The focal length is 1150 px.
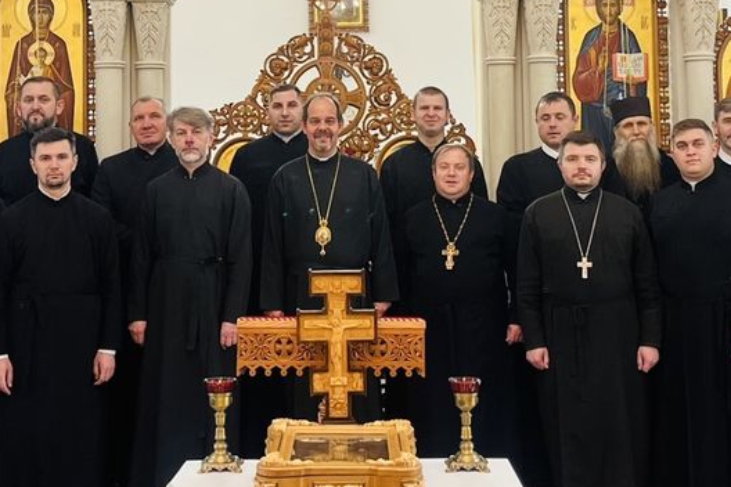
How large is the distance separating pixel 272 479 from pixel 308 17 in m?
9.59

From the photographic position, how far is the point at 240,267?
16.9 ft

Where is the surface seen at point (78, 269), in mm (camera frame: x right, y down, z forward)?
(-1224, 106, 4883)

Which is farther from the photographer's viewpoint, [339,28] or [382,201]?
[339,28]

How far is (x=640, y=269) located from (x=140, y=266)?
2.21m

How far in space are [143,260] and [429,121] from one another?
159 centimetres

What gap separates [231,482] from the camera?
311 cm

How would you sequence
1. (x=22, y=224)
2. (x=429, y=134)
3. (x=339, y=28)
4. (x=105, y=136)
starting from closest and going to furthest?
(x=22, y=224)
(x=429, y=134)
(x=105, y=136)
(x=339, y=28)

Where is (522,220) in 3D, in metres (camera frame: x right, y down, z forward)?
(0.69, -0.11, 5.10)

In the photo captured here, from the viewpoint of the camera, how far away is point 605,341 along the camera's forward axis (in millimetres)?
4881

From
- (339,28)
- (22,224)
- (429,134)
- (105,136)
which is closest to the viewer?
(22,224)

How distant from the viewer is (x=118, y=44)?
22.4 feet

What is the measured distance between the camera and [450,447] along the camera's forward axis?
538 centimetres

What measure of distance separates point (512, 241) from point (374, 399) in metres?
1.13

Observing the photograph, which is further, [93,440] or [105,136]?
[105,136]

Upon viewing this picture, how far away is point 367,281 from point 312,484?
2367mm

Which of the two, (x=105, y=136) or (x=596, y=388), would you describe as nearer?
(x=596, y=388)

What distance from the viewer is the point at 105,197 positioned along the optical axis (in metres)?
5.78

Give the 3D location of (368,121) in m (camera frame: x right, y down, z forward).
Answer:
(0.02, -0.76, 7.01)

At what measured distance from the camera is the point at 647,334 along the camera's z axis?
490 cm

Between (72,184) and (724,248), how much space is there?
312 cm

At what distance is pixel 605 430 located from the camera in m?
4.89

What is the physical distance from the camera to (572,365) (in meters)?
4.92
